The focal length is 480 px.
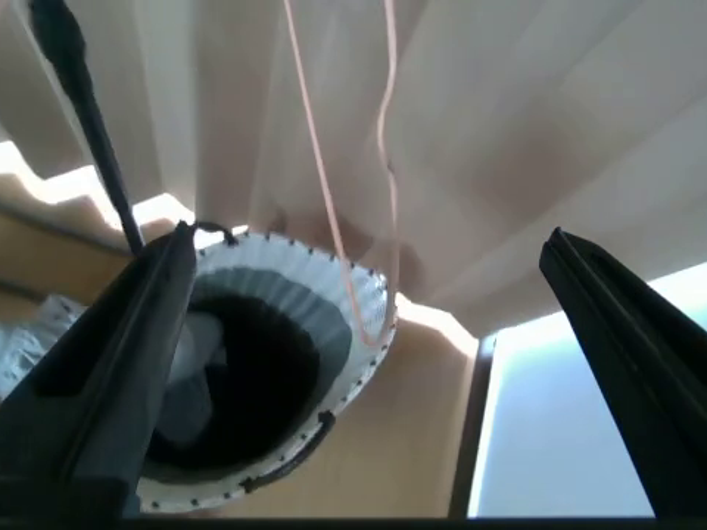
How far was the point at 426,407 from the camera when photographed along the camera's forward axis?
1.194 meters

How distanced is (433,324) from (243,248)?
2.160 ft

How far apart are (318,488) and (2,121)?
0.971 m

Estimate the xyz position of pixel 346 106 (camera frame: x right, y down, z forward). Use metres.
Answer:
(-0.008, -0.202, 0.613)

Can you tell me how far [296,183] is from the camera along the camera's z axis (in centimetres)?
80.8

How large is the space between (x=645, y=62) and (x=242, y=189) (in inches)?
25.85

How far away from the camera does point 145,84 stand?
2.422 ft

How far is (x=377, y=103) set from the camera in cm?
59.7

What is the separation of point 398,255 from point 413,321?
0.320 metres

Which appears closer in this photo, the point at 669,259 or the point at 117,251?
the point at 669,259

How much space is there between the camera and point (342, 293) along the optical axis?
0.838m

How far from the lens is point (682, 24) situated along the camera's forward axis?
414mm

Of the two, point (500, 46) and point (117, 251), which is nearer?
point (500, 46)

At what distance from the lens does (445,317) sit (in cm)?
120.5

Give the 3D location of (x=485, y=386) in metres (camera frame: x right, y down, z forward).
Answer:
(0.319, 0.293, 1.172)

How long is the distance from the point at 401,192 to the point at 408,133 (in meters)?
0.145

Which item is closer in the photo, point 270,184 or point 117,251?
point 270,184

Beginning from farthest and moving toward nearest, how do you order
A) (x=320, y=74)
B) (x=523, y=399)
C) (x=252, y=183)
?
(x=523, y=399)
(x=252, y=183)
(x=320, y=74)

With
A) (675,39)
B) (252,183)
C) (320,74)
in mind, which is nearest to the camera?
(675,39)

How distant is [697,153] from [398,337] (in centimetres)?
79.9

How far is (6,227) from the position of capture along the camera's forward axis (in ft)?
3.419

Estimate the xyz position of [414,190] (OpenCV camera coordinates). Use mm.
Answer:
(95, -116, 753)

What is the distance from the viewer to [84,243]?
1.075m
